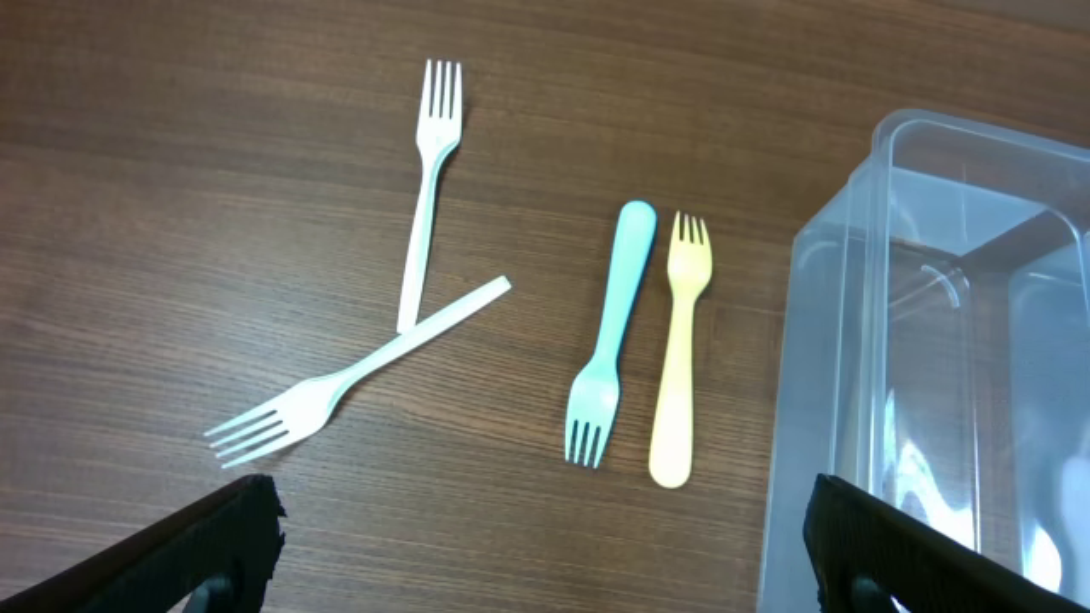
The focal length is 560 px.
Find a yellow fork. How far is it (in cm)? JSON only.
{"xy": [690, 246], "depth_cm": 32.4}
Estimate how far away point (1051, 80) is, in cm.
40.0
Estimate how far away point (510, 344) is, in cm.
30.4
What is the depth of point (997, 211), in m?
0.291
